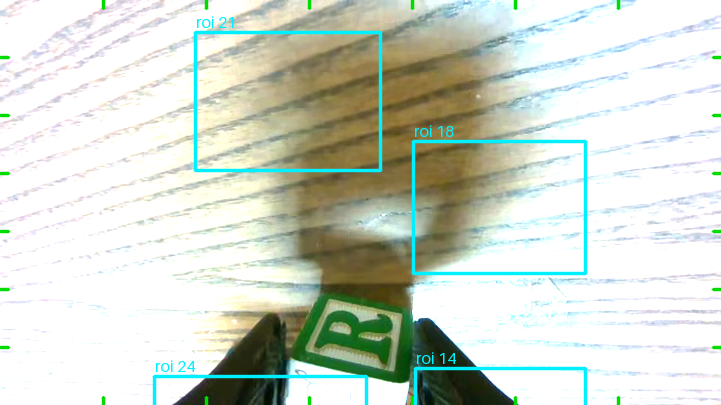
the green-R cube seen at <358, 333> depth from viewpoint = 9.0cm.
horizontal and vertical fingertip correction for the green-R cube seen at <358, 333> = Right: 0.1cm; up: 0.4cm.
